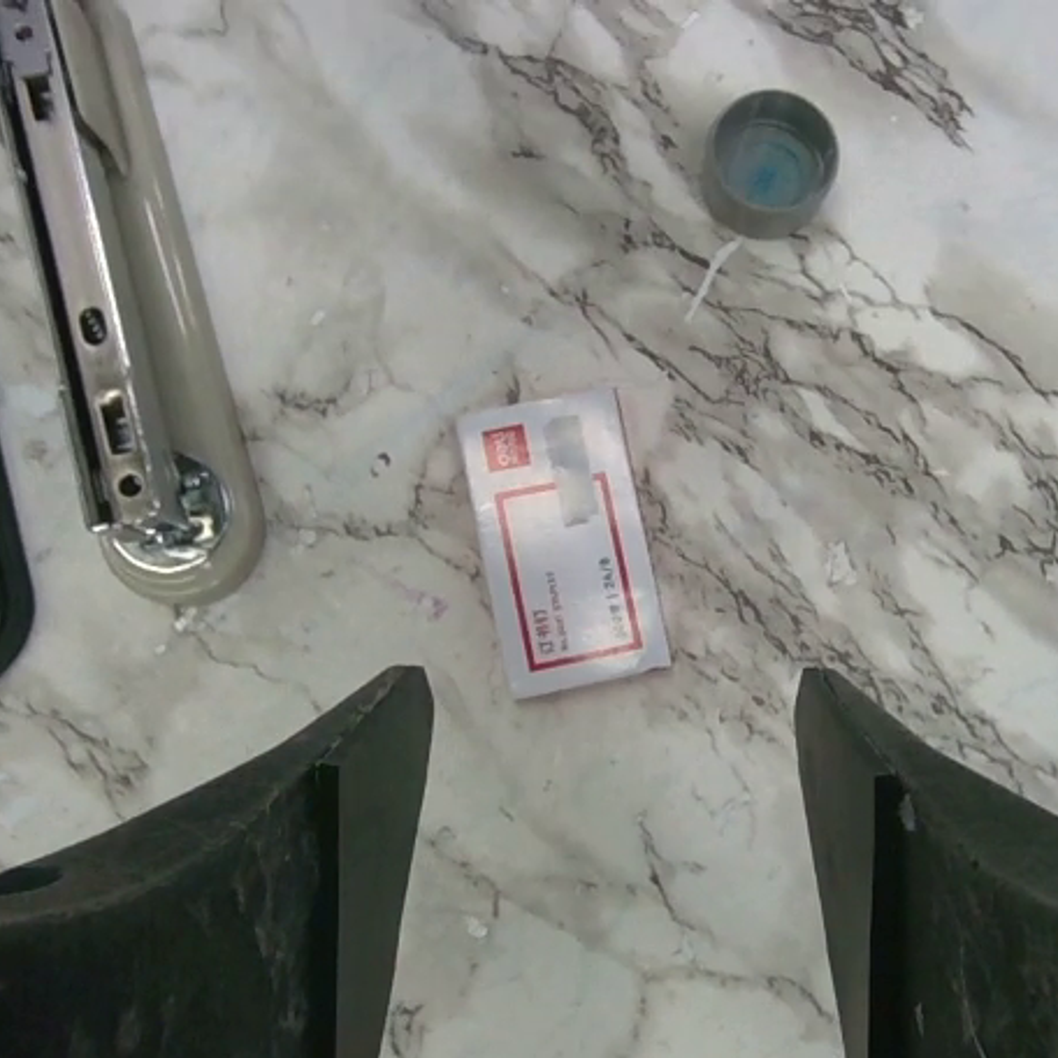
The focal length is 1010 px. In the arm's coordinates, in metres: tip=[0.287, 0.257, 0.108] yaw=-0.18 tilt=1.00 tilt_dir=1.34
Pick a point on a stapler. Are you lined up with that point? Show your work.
Stapler: at (172, 509)
Going straight down, the gripper lands at: (606, 690)
Error right in the image ~ -0.095 m
Error up in the image ~ 0.040 m
Image right, in the arm's axes = (cos(yaw), sin(yaw)) = (cos(-0.18), sin(-0.18)) = (0.984, -0.179)
Image up, in the arm's axes = (-sin(yaw), cos(yaw)) = (0.179, 0.984)
Move = error right * image right + error up * image up = -0.095 * (0.984, -0.179) + 0.040 * (0.179, 0.984) = (-0.086, 0.056) m
Target = tip + move = (0.287, 0.257) + (-0.086, 0.056) = (0.201, 0.313) m
Distance to move = sqrt((-0.086)**2 + 0.056**2) = 0.103 m
Lined up (within 0.02 m)? 0.103 >= 0.02, so no
